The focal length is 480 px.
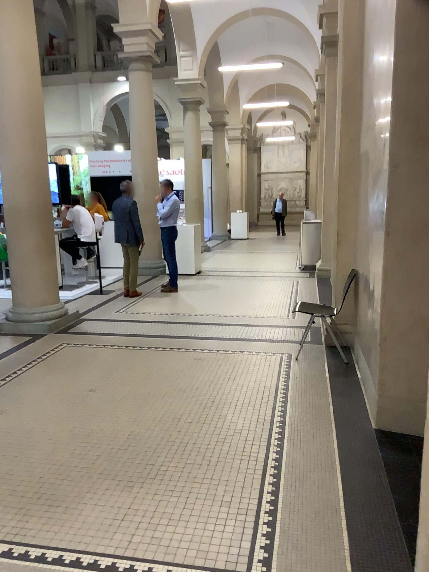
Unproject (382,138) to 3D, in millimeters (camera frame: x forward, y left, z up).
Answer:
(3848, -1349, 1179)

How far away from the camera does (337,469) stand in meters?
2.63

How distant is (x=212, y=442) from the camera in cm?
295

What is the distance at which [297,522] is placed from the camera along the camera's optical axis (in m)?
2.21

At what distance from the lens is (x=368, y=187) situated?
4.10 m

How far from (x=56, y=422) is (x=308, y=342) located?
2.67 metres

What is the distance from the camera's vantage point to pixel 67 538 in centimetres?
214

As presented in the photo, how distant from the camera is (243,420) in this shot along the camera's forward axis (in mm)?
3244

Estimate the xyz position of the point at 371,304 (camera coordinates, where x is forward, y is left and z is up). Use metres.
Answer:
(4.07, -1.33, -0.17)

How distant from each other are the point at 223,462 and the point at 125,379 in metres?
1.52

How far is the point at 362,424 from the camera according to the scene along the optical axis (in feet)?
10.2

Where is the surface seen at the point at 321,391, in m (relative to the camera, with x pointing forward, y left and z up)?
(3.70, -0.83, -0.83)

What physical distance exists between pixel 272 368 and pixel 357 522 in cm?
205

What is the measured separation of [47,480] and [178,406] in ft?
3.63

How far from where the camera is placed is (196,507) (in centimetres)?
234

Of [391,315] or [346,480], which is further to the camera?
[391,315]

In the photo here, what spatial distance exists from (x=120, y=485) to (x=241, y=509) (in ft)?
2.19

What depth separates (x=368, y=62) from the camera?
3.65m

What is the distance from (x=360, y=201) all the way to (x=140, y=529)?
10.7 feet
